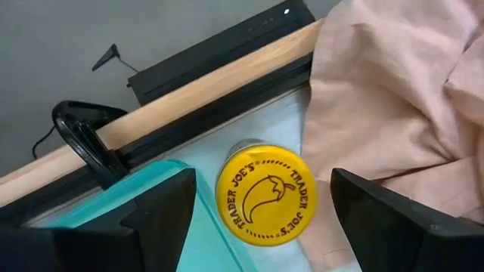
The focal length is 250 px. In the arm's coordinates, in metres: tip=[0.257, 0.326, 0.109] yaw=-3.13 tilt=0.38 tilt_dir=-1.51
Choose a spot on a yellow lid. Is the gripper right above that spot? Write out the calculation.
Yellow lid: pixel (266, 197)
Spot straight below the gripper: (266, 180)
Offset right in the image ≈ 0.000 m
Offset up in the image ≈ -0.007 m
Image right, in the arm's axes = (cos(yaw), sin(yaw)) = (cos(-3.13), sin(-3.13)) = (-1.000, -0.012)
Image up, in the arm's axes = (-sin(yaw), cos(yaw)) = (0.012, -1.000)
Move = offset right × image right + offset up × image up = 0.000 × (-1.000, -0.012) + (-0.007) × (0.012, -1.000) = (0.000, 0.007) m
Goal = tip + move = (0.257, 0.326) + (0.000, 0.007) = (0.257, 0.333) m
Length of the move = √(0.000² + 0.007²) = 0.007 m
Lined up (within 0.02 m)? 0.007 < 0.02, so yes
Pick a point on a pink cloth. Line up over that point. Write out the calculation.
Pink cloth: pixel (393, 98)
Spot straight below the gripper: (266, 180)
Offset right in the image ≈ 0.111 m
Offset up in the image ≈ 0.054 m
Image right, in the arm's axes = (cos(yaw), sin(yaw)) = (cos(-3.13), sin(-3.13)) = (-1.000, -0.012)
Image up, in the arm's axes = (-sin(yaw), cos(yaw)) = (0.012, -1.000)
Move = offset right × image right + offset up × image up = 0.111 × (-1.000, -0.012) + 0.054 × (0.012, -1.000) = (-0.110, -0.055) m
Goal = tip + move = (0.257, 0.326) + (-0.110, -0.055) = (0.147, 0.271) m
Length of the move = √((-0.110)² + (-0.055)²) = 0.123 m
Lined up before the move (within 0.02 m)? 0.123 ≥ 0.02, so no
